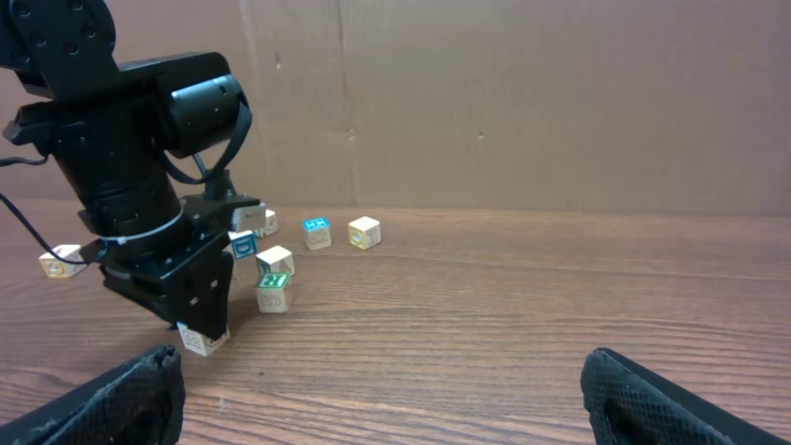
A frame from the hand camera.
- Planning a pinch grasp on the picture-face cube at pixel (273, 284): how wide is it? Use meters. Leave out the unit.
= 0.032
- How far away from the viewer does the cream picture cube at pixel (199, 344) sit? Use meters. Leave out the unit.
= 0.357
